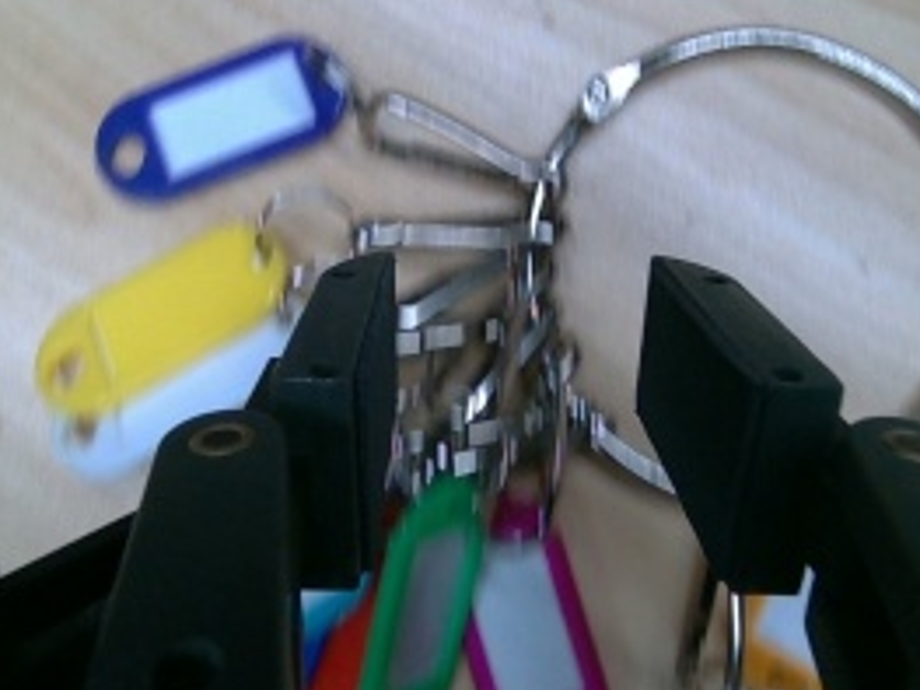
> What's the depth to the blue tag near (250, 106)?
(A) 13.9 cm
(B) 7.7 cm
(C) 24.9 cm
A
> length the yellow tag near (204, 295) please
(A) 4.8 cm
(B) 9.1 cm
(C) 2.5 cm
A
> The blue tag near (250, 106) — how long is it?
(A) 4.8 cm
(B) 3.4 cm
(C) 6.9 cm
A
